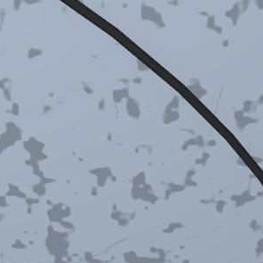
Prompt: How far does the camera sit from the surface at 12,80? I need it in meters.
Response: 0.171 meters

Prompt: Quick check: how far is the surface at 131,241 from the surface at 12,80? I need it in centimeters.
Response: 9.4 centimeters

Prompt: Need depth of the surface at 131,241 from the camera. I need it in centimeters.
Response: 19.7 centimeters

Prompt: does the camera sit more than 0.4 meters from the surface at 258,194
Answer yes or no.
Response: no

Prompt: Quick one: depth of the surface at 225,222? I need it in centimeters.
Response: 18.8 centimeters

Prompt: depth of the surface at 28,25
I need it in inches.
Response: 6.3 inches

